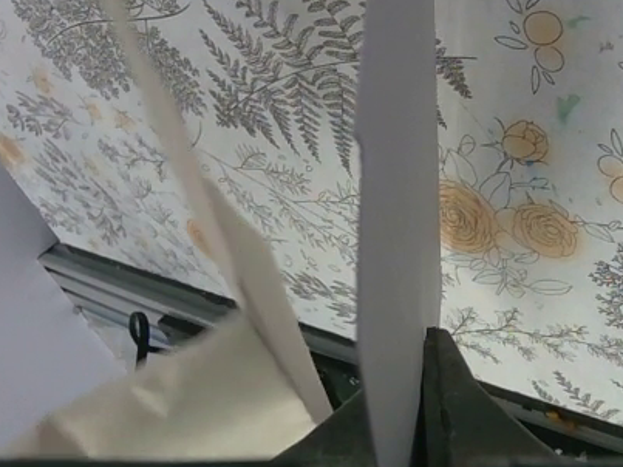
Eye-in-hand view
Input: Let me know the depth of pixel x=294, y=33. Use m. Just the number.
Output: 0.271
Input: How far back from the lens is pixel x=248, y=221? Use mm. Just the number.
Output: 398
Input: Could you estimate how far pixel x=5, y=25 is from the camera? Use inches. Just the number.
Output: 17.1
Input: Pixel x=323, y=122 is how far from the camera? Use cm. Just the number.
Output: 29.4
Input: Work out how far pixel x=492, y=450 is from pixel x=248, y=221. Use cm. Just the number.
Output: 32.7
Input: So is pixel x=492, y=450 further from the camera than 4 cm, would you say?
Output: yes
